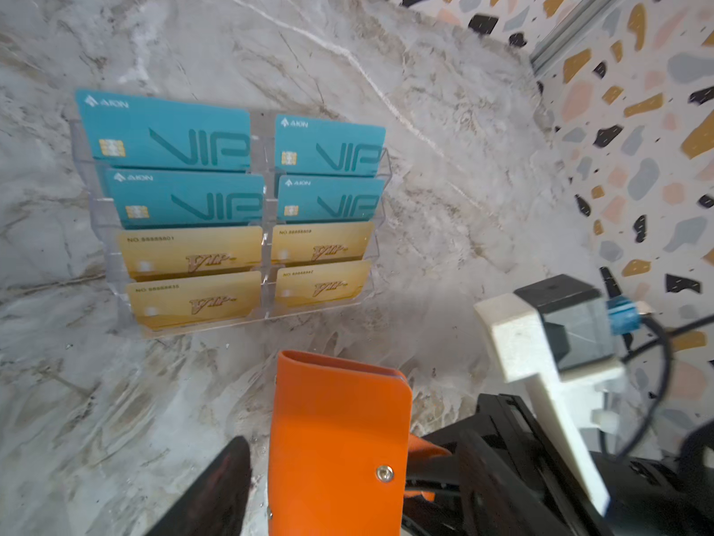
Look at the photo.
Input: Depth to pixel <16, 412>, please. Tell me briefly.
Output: Around 18.7 cm.
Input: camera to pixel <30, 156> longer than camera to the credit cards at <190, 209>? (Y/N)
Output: Y
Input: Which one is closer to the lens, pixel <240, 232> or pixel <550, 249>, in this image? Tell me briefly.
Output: Pixel <240, 232>.
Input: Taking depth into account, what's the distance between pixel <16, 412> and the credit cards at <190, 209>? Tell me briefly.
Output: About 16.5 cm apart.
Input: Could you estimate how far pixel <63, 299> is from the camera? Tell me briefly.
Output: Looks like 21.3 cm.
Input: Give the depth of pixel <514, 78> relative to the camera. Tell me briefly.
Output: 56.7 cm or so.
